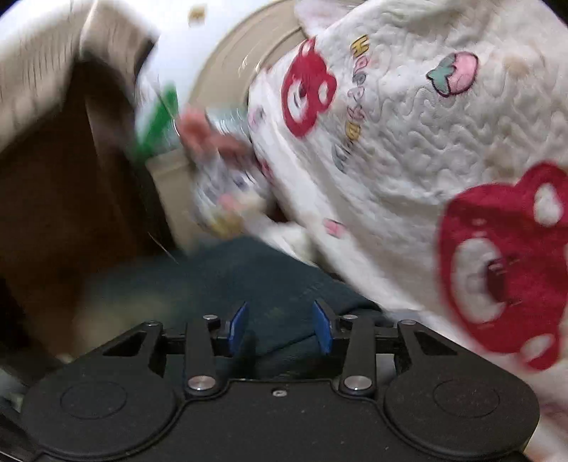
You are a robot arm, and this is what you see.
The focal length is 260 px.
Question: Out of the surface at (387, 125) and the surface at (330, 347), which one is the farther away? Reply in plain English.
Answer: When the surface at (387, 125) and the surface at (330, 347) are compared by camera distance, the farther is the surface at (387, 125).

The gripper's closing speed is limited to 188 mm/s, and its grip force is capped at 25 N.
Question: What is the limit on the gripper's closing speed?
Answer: 188 mm/s

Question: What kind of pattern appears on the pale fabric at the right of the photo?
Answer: Printed cartoon-like figures

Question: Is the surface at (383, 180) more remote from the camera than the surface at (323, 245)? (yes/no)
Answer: no

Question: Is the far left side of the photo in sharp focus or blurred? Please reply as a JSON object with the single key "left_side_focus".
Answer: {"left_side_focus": "blurred"}

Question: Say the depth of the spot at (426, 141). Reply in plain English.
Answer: The spot at (426, 141) lies at roughly 0.272 m from the camera.

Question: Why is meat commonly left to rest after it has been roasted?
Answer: Resting helps the meat retain its juices when it is carved.

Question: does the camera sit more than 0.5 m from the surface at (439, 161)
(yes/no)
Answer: no

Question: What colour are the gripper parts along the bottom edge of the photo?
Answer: Black

